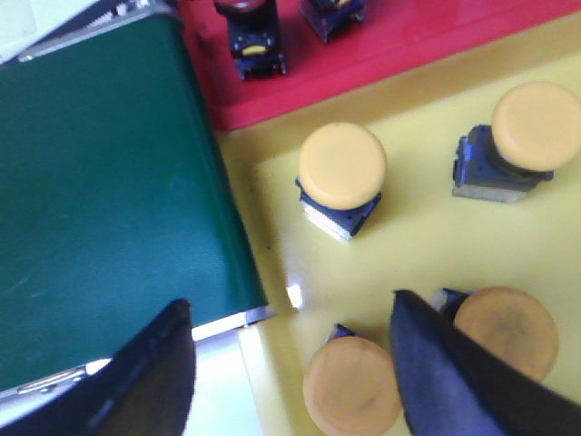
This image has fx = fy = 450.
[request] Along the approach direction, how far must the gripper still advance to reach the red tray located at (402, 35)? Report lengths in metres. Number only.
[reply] 0.202
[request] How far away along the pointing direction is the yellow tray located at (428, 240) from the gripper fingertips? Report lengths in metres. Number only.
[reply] 0.134
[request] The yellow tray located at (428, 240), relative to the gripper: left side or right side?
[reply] right
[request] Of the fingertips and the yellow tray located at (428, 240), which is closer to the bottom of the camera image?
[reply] The fingertips
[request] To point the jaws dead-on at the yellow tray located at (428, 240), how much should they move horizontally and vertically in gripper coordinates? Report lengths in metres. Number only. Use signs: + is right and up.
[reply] (0.076, -0.036)
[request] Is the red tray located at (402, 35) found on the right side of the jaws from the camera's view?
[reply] Yes
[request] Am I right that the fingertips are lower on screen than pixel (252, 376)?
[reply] No
